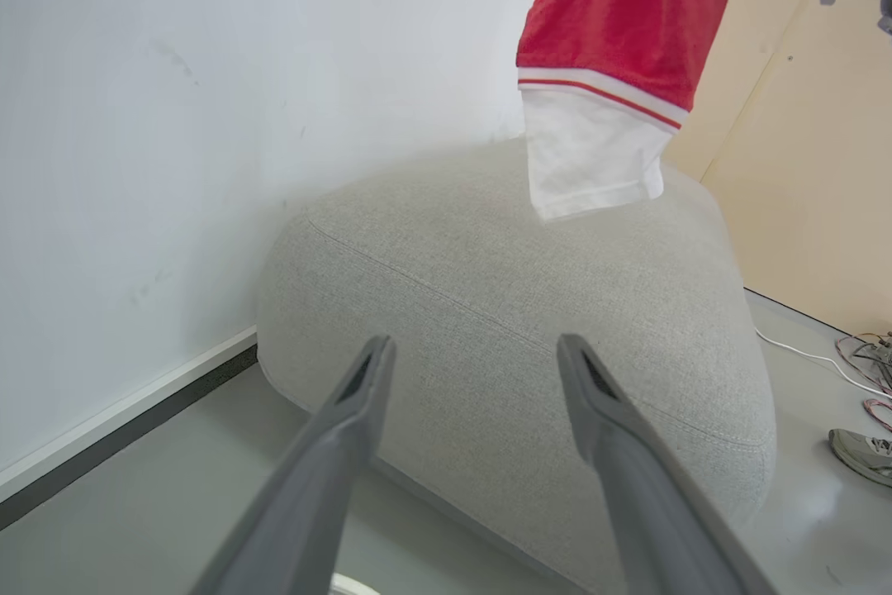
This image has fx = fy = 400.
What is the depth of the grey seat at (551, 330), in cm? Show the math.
Physical size: about 50.6 cm
Edge pixels: (331, 194), (773, 468)
Apparent size = sqrt((773 - 331)^2 + (468 - 194)^2) = 520 px
Distance = focal length * physical size / apparent size = 400 * 50.6 / 520 = 38.9 cm
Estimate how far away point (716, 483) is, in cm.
32.6
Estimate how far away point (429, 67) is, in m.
0.690
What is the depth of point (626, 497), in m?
0.068
